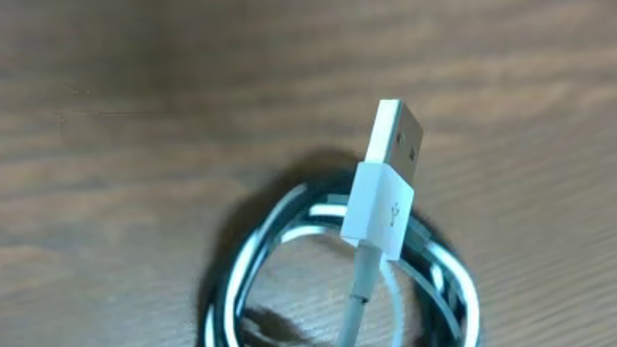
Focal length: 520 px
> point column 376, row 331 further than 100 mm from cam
yep
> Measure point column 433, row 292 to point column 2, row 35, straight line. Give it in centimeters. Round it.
20
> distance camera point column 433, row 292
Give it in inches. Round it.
8
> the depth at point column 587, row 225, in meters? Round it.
0.24
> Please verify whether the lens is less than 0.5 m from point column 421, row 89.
yep
